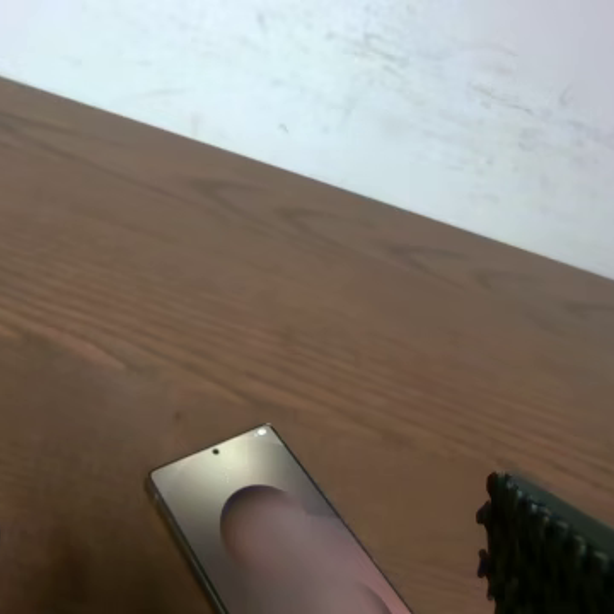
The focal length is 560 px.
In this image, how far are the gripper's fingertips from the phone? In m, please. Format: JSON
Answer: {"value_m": 0.172}
